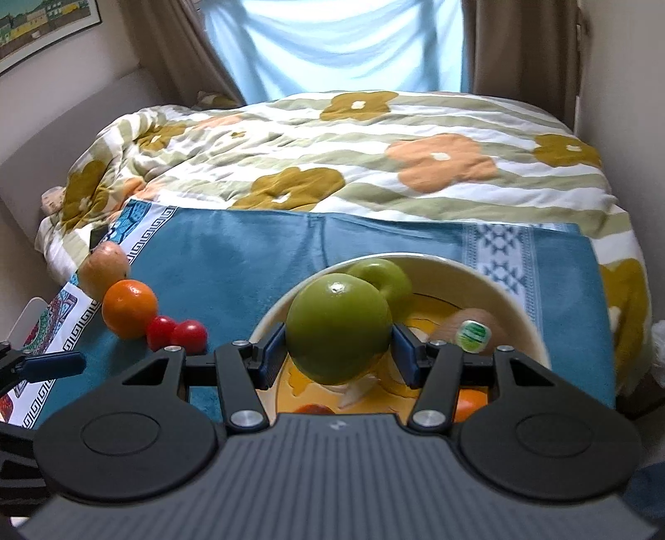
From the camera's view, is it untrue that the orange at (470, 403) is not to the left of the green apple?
No.

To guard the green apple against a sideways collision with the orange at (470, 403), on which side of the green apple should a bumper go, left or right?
Right.

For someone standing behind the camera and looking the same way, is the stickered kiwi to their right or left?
Right.

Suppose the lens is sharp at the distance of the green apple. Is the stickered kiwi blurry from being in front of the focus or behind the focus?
Behind the focus.

